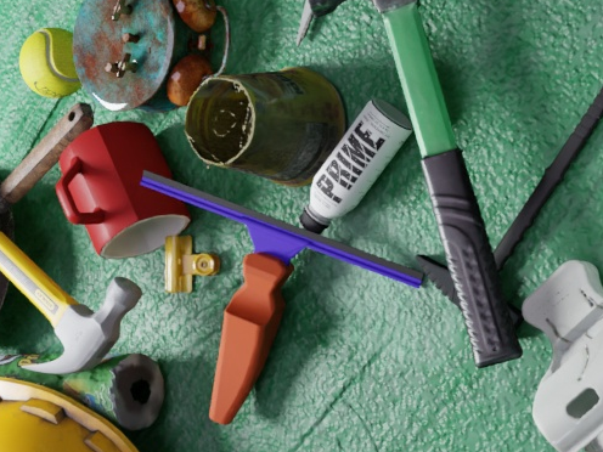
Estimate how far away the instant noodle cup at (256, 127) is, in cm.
88.9
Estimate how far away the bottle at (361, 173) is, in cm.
88.1
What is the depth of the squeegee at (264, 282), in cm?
93.6
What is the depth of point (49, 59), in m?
1.016
